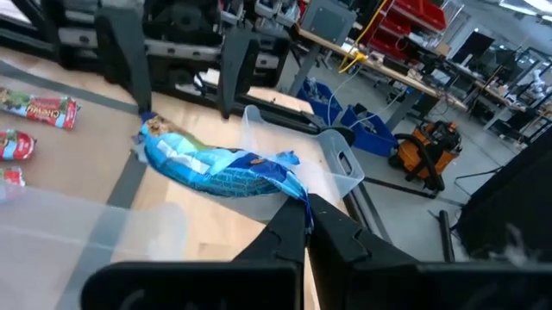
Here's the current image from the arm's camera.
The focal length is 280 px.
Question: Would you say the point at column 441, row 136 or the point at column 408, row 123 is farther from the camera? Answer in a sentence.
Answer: The point at column 408, row 123 is further.

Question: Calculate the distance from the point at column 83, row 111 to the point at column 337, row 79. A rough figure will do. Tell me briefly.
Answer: 3.4 meters

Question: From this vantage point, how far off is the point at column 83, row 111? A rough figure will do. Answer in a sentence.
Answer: The camera is 0.4 meters from the point at column 83, row 111.

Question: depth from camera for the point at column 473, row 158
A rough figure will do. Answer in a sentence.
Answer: It's 3.6 meters away.

